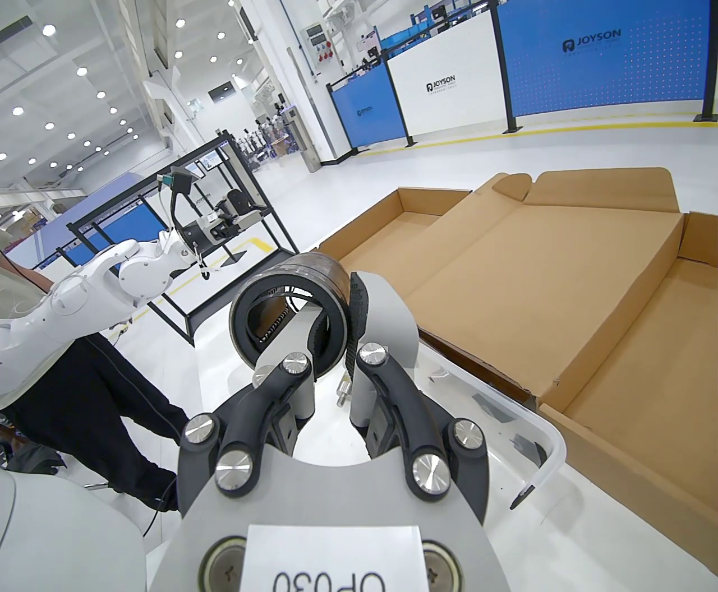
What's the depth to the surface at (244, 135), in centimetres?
approx. 494.7 centimetres
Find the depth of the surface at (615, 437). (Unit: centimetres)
approx. 23.0 centimetres
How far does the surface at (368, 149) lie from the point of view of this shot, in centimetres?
approx. 428.6 centimetres
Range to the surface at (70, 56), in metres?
approx. 3.168 metres
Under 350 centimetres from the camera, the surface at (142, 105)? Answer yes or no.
no
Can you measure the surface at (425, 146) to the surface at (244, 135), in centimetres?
approx. 358.5 centimetres
